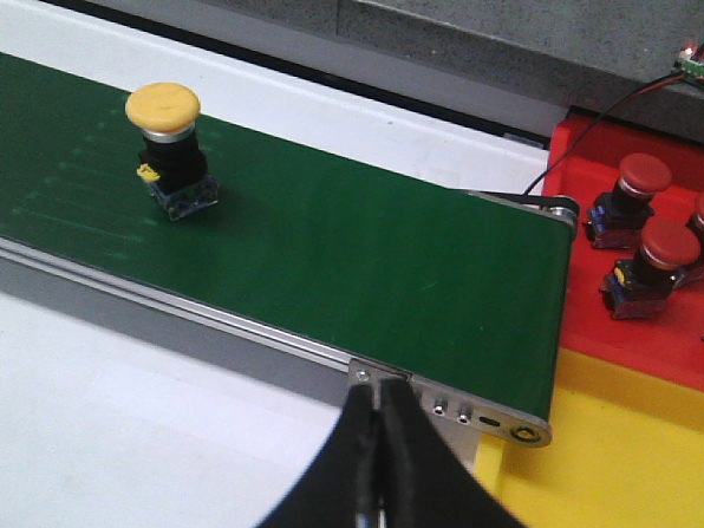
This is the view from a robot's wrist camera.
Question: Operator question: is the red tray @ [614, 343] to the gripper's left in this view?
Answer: no

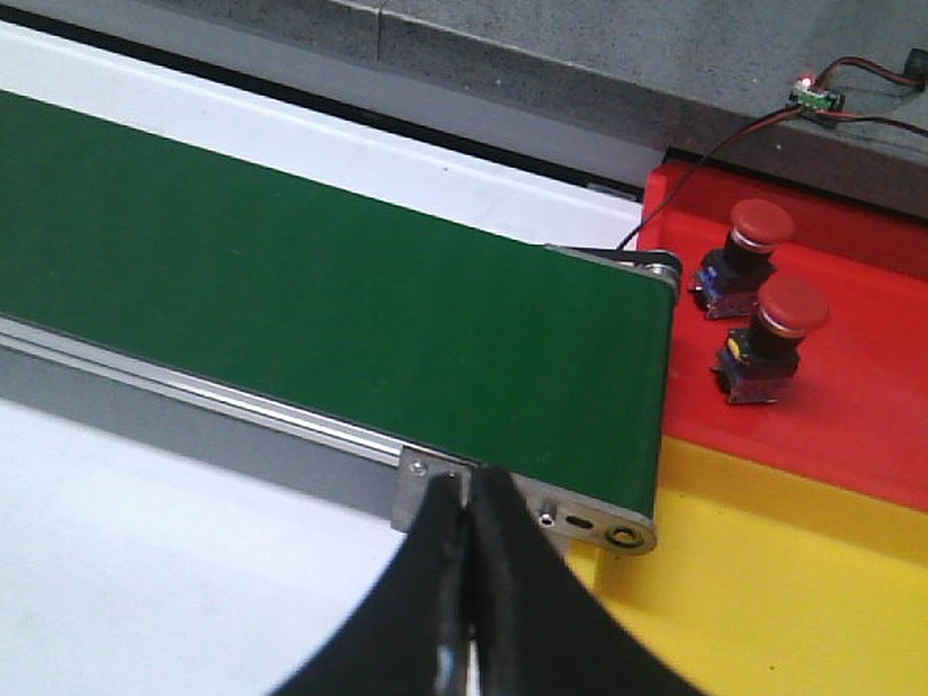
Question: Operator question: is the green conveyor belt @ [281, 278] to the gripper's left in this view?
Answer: yes

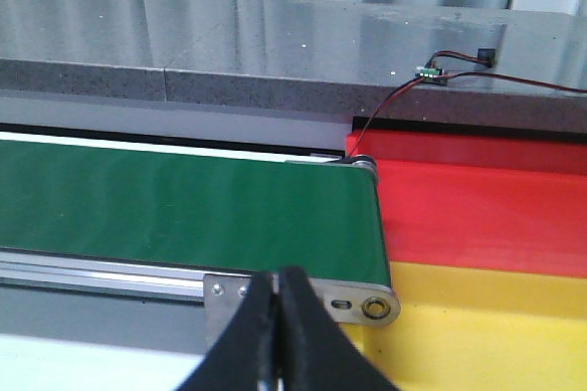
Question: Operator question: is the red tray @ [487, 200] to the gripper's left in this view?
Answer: no

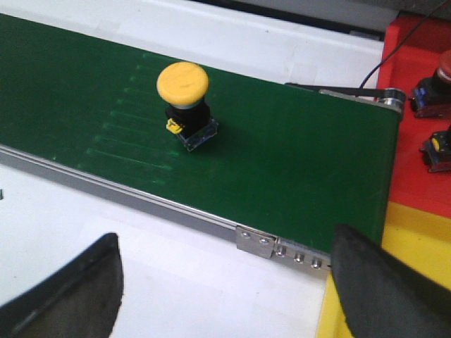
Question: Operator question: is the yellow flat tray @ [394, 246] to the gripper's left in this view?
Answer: no

